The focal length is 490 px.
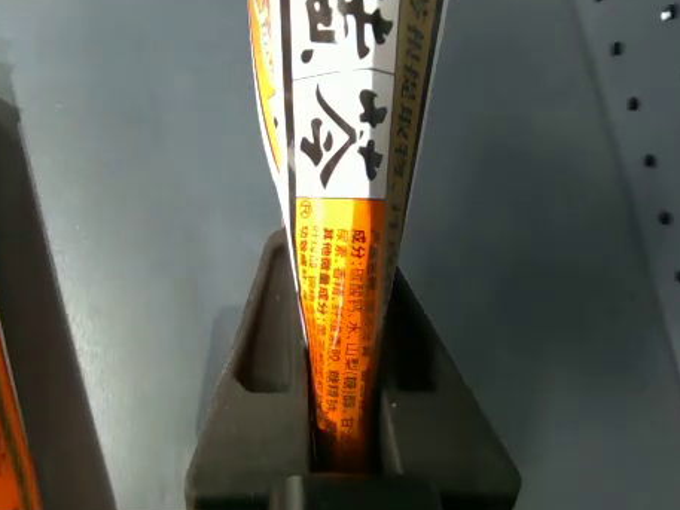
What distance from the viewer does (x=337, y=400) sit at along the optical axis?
0.077 m

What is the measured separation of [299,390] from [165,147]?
14.6cm

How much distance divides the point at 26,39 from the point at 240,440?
0.192 m

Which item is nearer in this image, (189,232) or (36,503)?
(36,503)

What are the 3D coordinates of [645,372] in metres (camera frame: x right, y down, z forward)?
(0.142, 0.055, 0.240)

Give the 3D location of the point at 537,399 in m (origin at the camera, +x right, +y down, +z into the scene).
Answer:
(0.088, 0.065, 0.227)

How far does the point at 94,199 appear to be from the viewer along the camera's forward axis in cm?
17.9

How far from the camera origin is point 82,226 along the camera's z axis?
176 millimetres

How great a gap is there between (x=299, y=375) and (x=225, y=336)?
11.4cm

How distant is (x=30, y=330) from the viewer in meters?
0.163

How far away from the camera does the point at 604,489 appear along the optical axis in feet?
0.750

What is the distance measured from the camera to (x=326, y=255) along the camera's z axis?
69 mm

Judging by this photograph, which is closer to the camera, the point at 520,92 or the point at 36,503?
the point at 36,503

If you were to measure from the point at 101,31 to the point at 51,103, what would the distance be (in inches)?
1.49

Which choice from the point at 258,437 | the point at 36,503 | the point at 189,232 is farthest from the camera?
the point at 189,232

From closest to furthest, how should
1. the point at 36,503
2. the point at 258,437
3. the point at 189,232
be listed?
the point at 258,437 < the point at 36,503 < the point at 189,232

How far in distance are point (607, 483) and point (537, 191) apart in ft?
0.452

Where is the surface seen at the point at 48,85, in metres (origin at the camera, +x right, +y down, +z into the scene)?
(-0.115, -0.067, 0.180)

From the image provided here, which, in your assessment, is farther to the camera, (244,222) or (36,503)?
(244,222)

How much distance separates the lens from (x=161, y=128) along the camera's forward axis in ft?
0.633

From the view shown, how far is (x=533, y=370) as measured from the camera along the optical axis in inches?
9.01

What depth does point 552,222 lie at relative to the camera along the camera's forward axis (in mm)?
244

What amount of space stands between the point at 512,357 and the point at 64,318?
189 mm
